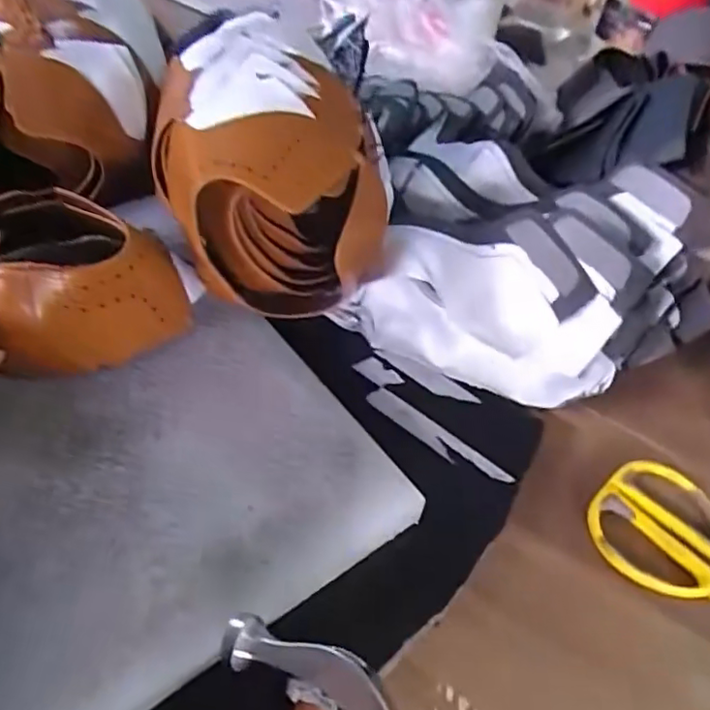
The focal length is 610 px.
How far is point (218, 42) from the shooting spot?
0.494 m

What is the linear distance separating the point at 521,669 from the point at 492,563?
0.204 ft

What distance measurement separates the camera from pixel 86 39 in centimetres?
54.7

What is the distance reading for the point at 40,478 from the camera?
1.228ft

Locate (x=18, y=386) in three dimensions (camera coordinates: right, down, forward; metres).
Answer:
(-0.224, 0.021, 0.407)

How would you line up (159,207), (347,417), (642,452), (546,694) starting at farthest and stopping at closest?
(159,207) → (642,452) → (347,417) → (546,694)

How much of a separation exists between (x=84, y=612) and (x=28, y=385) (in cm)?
16.1

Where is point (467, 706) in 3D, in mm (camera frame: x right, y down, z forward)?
(64, 201, 351)

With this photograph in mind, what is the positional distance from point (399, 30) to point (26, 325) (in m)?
0.634

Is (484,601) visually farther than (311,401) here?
No

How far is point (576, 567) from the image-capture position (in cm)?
40.8

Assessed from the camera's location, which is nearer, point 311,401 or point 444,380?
point 311,401

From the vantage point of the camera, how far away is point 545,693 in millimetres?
359

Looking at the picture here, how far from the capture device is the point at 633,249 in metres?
0.515

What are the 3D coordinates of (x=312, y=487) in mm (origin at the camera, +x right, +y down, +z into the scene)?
(-27, 84, 387)

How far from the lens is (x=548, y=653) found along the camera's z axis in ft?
1.223

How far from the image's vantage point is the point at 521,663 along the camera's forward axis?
368 mm

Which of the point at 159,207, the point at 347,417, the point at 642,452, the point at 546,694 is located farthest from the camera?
the point at 159,207

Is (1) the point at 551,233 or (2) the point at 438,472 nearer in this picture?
(2) the point at 438,472

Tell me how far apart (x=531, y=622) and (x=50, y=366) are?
35.3 centimetres

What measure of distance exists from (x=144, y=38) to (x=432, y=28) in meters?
0.359

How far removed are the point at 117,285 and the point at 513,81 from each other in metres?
0.567

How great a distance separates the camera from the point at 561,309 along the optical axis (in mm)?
493
